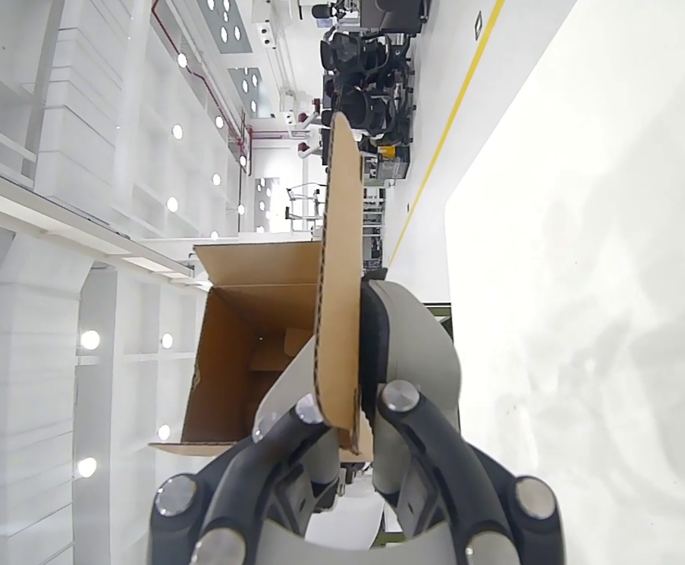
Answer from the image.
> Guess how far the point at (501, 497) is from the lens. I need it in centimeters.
6.8 cm from the camera.
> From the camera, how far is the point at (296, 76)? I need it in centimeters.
Approximately 613.9 cm.
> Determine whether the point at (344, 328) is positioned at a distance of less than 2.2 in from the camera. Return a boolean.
False
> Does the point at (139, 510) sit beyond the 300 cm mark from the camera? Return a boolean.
True
